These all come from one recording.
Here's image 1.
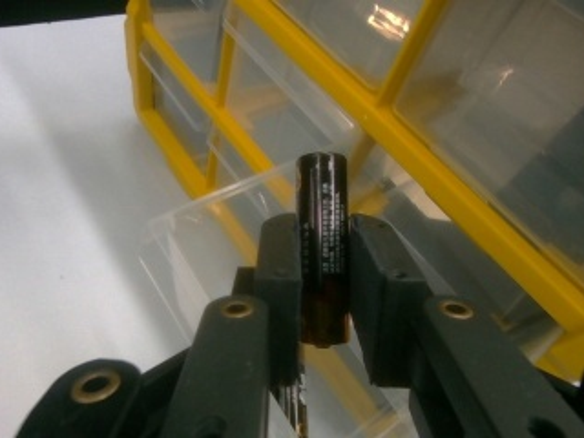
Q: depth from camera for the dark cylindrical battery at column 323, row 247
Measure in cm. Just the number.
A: 8.8
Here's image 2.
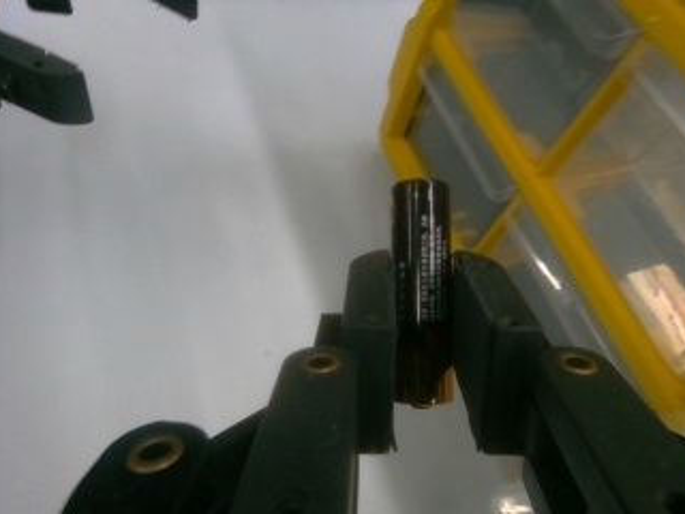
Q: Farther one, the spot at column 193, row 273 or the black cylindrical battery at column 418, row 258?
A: spot at column 193, row 273
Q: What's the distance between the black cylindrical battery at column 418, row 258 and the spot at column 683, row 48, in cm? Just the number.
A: 14.4
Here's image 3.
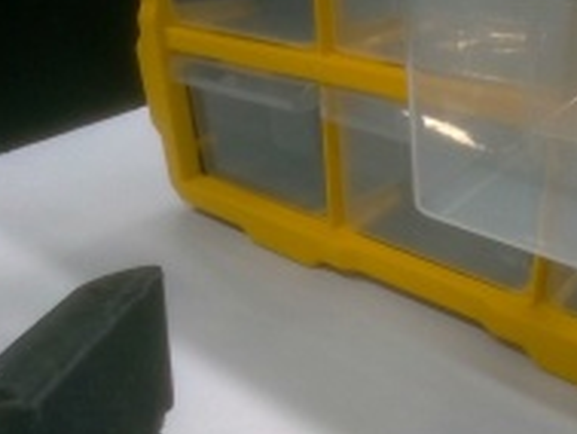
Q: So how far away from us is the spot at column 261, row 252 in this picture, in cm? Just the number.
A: 39.8
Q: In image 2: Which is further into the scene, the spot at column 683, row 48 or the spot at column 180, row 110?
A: spot at column 180, row 110
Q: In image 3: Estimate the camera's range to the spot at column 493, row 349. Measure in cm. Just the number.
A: 29.9
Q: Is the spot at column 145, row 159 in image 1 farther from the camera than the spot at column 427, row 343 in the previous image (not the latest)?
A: Yep.
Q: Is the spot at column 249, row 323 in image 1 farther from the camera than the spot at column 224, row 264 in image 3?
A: Nope.
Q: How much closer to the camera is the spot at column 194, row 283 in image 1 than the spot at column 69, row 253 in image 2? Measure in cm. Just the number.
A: 16.3
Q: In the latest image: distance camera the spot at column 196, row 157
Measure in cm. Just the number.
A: 43.6
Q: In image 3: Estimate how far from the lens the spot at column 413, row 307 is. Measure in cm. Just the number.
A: 33.6
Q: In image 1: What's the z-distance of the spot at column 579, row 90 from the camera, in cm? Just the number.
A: 12.7
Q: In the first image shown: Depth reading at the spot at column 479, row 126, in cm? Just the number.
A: 15.6
